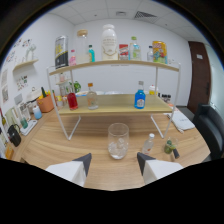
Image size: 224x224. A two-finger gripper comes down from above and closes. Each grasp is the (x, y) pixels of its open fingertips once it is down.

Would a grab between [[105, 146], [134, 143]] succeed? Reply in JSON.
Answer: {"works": false, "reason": "slips"}

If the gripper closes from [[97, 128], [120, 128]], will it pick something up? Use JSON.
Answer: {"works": false, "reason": "finger_hits_object"}

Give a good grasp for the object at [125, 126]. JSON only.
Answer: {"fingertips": [[105, 136], [131, 136]]}

